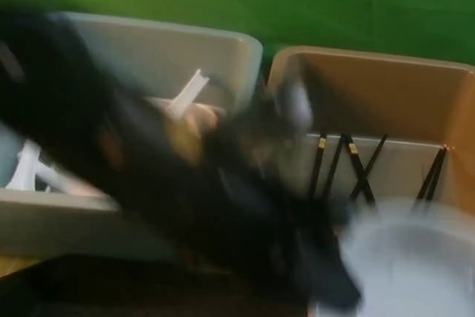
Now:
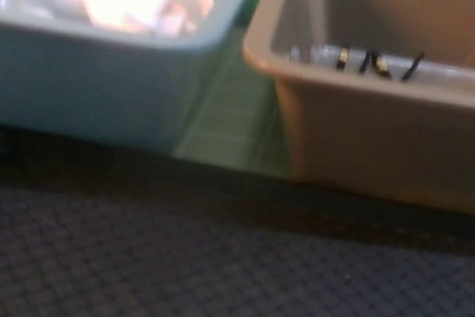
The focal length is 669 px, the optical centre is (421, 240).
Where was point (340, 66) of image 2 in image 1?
[319, 151]
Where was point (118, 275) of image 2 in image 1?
out of view
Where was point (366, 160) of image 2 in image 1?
hidden
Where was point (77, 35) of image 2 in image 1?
hidden
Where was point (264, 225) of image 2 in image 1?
out of view
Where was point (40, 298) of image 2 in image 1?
out of view
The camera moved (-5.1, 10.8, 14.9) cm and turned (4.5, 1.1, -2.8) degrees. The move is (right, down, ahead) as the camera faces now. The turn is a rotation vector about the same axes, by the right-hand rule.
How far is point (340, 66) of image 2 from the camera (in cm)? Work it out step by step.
Match in image 1: (319, 151)
Lens distortion: small
With the camera's turn undone = (319, 151) rotated by (-4.5, -1.1, 2.8) degrees = (310, 199)
Parallax in y = 199 - 66 = 133 px
Pixels from centre = 199 - 240 = -41 px
Depth = (focal length * move down - pixels from centre * move ahead) / parallax = (669 * 10.8 - (-41) * 14.9) / 133 = (7225.2 - (-610.9)) / 133 = 7836.1 / 133 = 58.9 cm
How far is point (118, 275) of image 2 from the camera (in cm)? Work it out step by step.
Match in image 1: out of view, so can't triangulate
Depth ~ 32.7 cm
